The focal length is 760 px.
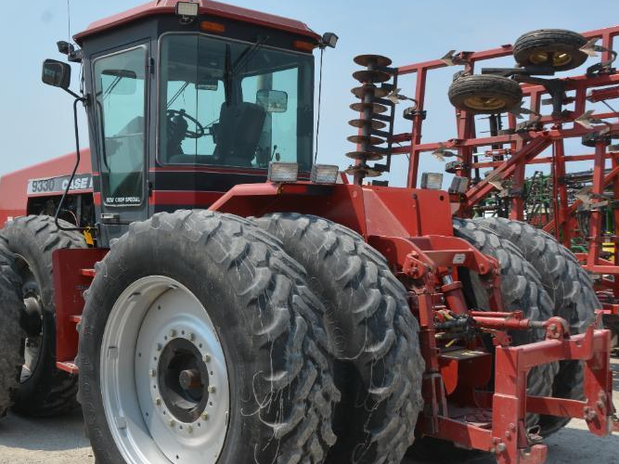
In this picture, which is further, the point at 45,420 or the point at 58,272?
the point at 45,420

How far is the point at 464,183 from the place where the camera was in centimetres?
504

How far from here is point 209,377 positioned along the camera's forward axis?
3.42 metres

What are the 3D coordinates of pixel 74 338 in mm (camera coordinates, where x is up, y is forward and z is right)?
(-661, 4597, -1459)

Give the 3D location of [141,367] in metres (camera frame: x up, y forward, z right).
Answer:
(-0.71, 3.88, -0.88)

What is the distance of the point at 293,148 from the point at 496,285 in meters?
1.66

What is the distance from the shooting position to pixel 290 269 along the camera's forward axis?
3.20 metres

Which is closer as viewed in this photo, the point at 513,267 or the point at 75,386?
the point at 513,267

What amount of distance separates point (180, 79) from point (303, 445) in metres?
2.44

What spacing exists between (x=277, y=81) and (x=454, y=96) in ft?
11.6

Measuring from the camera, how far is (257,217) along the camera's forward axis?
398cm

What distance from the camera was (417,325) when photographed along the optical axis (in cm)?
337

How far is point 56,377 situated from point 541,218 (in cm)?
768

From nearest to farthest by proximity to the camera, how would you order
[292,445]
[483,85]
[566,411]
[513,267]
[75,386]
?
[292,445]
[566,411]
[513,267]
[75,386]
[483,85]

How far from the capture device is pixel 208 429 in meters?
3.47

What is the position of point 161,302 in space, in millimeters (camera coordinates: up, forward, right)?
(-361, 3791, -750)

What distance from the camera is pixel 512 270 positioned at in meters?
4.36

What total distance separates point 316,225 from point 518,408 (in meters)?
1.18

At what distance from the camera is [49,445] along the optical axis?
15.9 feet

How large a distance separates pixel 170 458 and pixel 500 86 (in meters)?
5.47

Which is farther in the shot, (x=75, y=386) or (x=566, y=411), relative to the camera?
(x=75, y=386)

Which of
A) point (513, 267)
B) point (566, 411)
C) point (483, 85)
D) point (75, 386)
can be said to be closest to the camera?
point (566, 411)

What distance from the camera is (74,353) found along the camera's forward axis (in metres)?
4.59
